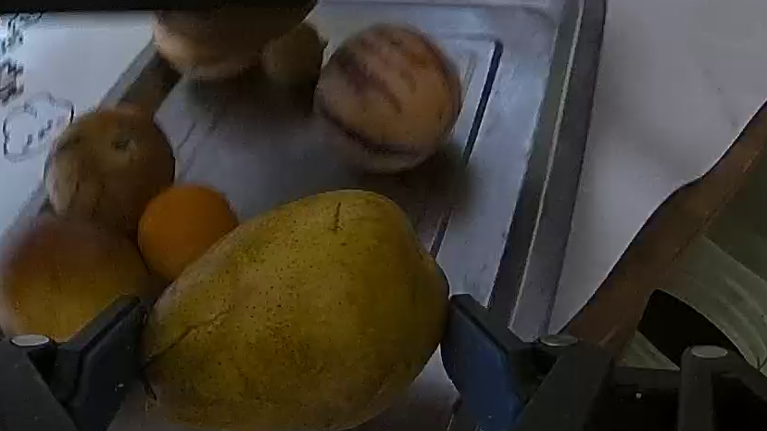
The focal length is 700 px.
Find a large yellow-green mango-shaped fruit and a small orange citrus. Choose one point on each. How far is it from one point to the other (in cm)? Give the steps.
Large yellow-green mango-shaped fruit: at (297, 311), depth ≈ 11.9 cm
Small orange citrus: at (188, 228), depth ≈ 22.2 cm
Offset across the image ≈ 3.5 cm
Depth offset = 22.2 − 11.9 = 10.3 cm
Distance = √(offset across the image² + depth offset²) = √(3.5² + 10.3²) = 10.9 cm
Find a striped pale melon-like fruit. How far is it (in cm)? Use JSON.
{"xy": [387, 98], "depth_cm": 21.8}
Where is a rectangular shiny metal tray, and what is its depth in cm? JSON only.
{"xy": [575, 61], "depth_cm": 23.8}
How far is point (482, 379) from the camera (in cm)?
11.1
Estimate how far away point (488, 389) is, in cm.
10.8
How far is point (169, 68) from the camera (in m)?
0.319
